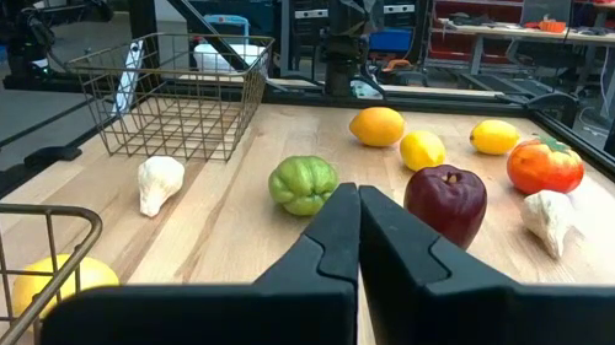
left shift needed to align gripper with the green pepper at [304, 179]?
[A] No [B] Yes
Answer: [B] Yes
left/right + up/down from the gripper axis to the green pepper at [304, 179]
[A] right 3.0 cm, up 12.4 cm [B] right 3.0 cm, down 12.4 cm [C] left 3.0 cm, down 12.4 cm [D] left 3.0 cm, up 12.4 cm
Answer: [C] left 3.0 cm, down 12.4 cm
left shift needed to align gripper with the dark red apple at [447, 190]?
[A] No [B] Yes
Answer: [A] No
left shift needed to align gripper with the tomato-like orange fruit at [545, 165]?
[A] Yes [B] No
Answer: [B] No
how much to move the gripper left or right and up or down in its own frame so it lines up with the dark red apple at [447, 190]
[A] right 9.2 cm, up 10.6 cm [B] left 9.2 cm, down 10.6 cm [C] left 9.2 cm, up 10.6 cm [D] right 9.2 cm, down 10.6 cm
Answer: [D] right 9.2 cm, down 10.6 cm
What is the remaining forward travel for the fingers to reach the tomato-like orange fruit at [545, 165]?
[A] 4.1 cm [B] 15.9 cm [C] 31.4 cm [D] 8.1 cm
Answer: [C] 31.4 cm
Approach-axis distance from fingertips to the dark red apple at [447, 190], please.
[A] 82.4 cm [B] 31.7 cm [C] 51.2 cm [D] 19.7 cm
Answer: [D] 19.7 cm
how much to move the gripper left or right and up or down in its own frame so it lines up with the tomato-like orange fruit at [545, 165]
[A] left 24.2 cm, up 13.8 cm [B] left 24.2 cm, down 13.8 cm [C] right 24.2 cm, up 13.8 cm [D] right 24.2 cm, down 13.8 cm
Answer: [D] right 24.2 cm, down 13.8 cm
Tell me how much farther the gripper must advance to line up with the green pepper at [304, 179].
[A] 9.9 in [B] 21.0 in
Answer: [A] 9.9 in
